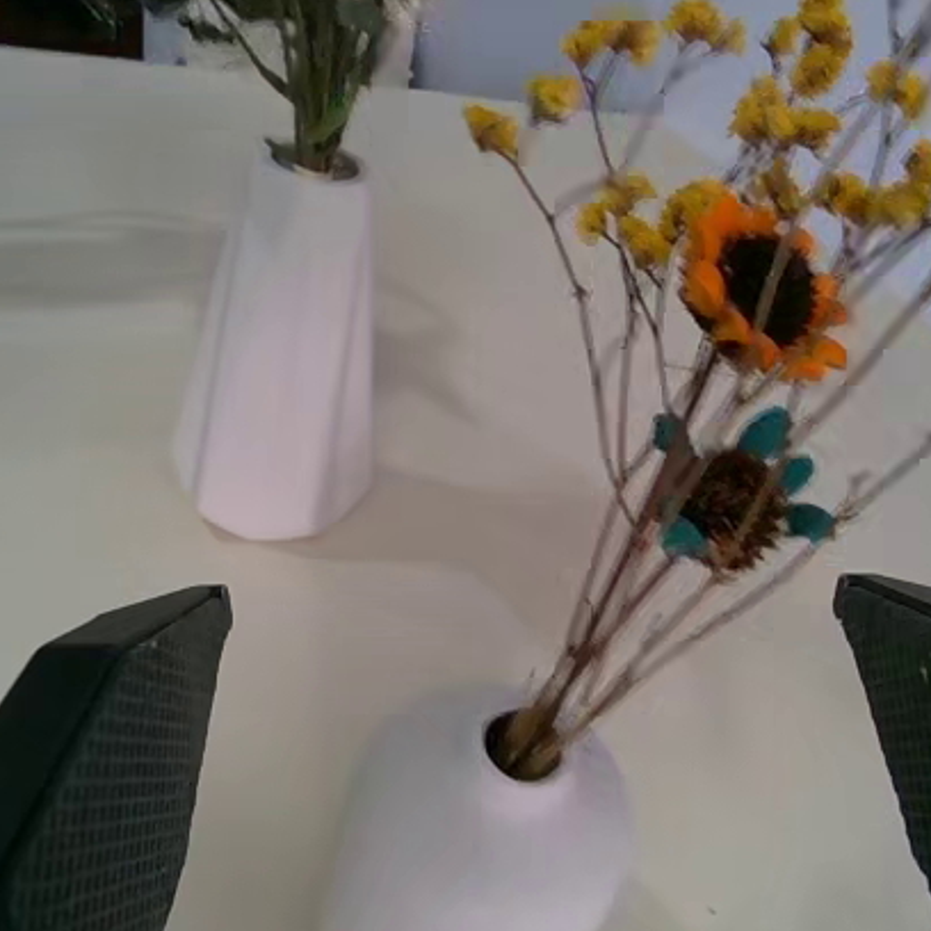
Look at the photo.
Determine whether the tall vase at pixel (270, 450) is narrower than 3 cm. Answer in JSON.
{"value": false}
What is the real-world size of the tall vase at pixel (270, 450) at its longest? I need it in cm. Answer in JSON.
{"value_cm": 14.0}
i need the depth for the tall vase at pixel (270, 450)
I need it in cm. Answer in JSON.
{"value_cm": 33.6}
